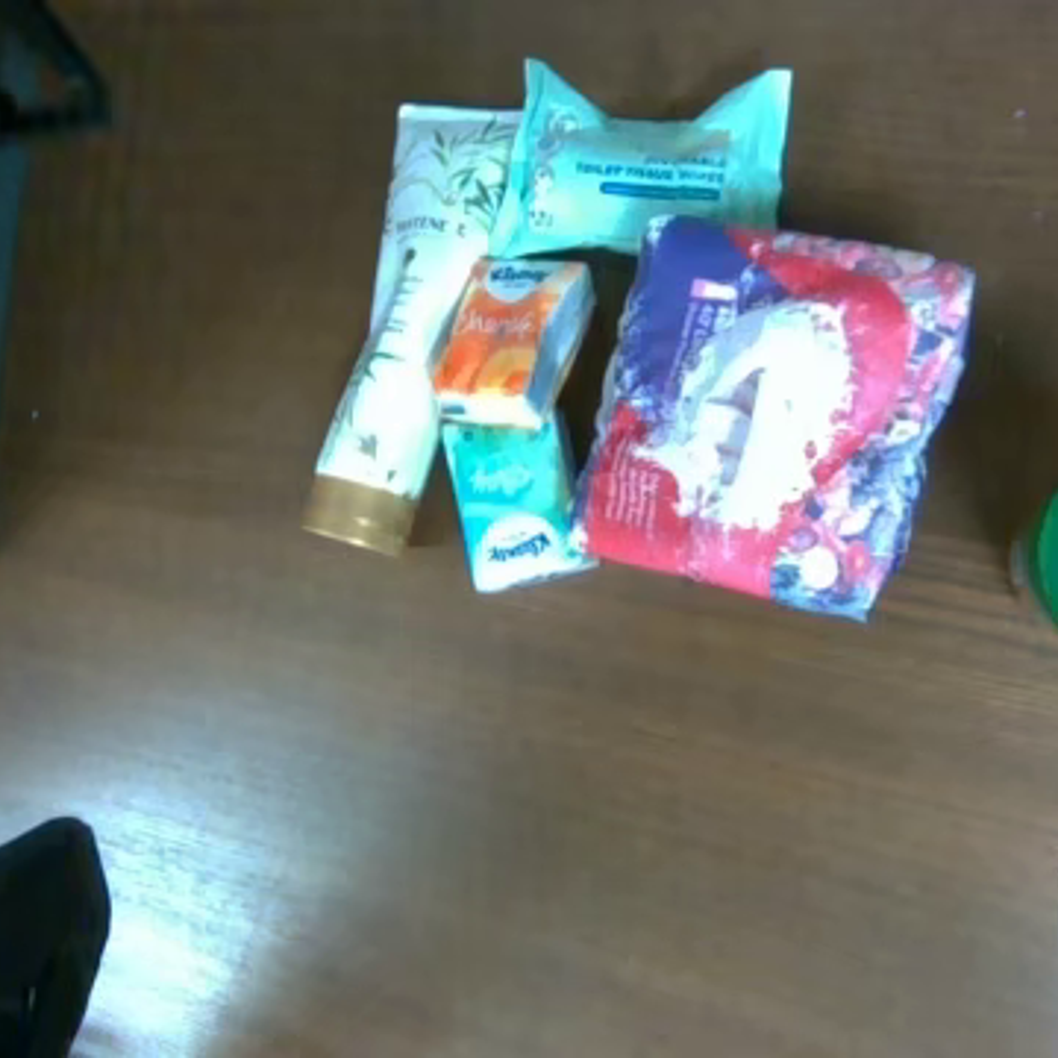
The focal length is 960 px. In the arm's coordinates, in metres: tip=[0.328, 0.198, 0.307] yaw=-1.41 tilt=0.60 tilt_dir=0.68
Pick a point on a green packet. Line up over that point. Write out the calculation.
Green packet: pixel (612, 174)
Spot straight below the gripper: (820, 673)
Offset right in the picture ≈ -0.076 m
Offset up in the picture ≈ 0.203 m
Picture right, in the arm's axes = (cos(yaw), sin(yaw)) = (cos(-1.41), sin(-1.41)) = (0.160, -0.987)
Picture up, in the arm's axes = (-sin(yaw), cos(yaw)) = (0.987, 0.160)
Move = offset right · picture right + offset up · picture up = -0.076 · (0.160, -0.987) + 0.203 · (0.987, 0.160) = (0.188, 0.107) m
New position = tip + move = (0.328, 0.198) + (0.188, 0.107) = (0.516, 0.305) m
Distance to move = √(0.188² + 0.107²) = 0.216 m
Already lined up (within 0.02 m)? 0.216 ≥ 0.02, so no
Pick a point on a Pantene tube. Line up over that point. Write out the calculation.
Pantene tube: pixel (454, 142)
Spot straight below the gripper: (820, 673)
Offset right in the picture ≈ -0.159 m
Offset up in the picture ≈ 0.240 m
Picture right, in the arm's axes = (cos(yaw), sin(yaw)) = (cos(-1.41), sin(-1.41)) = (0.160, -0.987)
Picture up, in the arm's axes = (-sin(yaw), cos(yaw)) = (0.987, 0.160)
Move = offset right · picture right + offset up · picture up = -0.159 · (0.160, -0.987) + 0.240 · (0.987, 0.160) = (0.211, 0.195) m
New position = tip + move = (0.328, 0.198) + (0.211, 0.195) = (0.539, 0.393) m
Distance to move = √(0.211² + 0.195²) = 0.287 m
Already lined up (within 0.02 m)? 0.287 ≥ 0.02, so no
